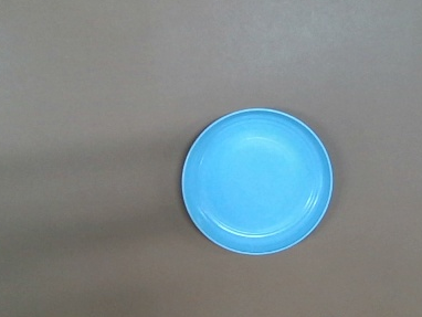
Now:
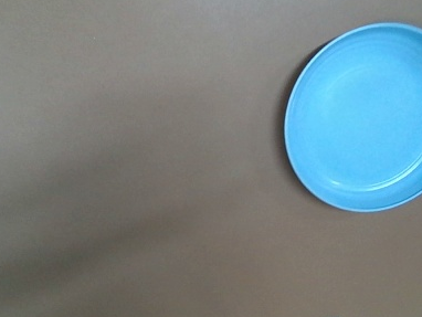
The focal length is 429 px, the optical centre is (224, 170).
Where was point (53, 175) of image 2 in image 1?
[5, 145]
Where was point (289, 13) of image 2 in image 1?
[214, 83]
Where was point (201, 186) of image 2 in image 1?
[113, 190]
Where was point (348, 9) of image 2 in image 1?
[259, 93]
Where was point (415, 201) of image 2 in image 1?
[280, 257]
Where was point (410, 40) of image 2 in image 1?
[298, 129]
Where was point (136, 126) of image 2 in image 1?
[78, 129]
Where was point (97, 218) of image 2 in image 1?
[27, 189]
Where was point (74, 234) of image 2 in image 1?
[6, 196]
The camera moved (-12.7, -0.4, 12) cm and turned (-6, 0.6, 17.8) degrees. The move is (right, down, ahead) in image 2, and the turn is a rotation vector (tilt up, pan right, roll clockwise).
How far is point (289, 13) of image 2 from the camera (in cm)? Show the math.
Match in image 1: (214, 83)
Lens distortion: small
With the camera's turn undone = (214, 83) rotated by (6, -0.6, -17.8) degrees = (175, 44)
Parallax in x = 175 − 289 = -114 px
Pixels from centre = 175 − 224 = -49 px
Depth = (focal length × move right − pixels from centre × move ahead) / parallax = (429 × (-12.7) − (-49) × 12) / (-114) = (-5448.3 − (-588)) / (-114) = -4860.3 / (-114) = 42.6 cm
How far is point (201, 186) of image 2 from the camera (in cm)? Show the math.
Match in image 1: (113, 190)
Lens distortion: small
With the camera's turn undone = (113, 190) rotated by (6, -0.6, -17.8) degrees = (113, 179)
Parallax in x = 113 − 201 = -88 px
Pixels from centre = 113 − 224 = -111 px
Depth = (focal length × move right − pixels from centre × move ahead) / parallax = (429 × (-12.7) − (-111) × 12) / (-88) = (-5448.3 − (-1332)) / (-88) = -4116.3 / (-88) = 46.8 cm
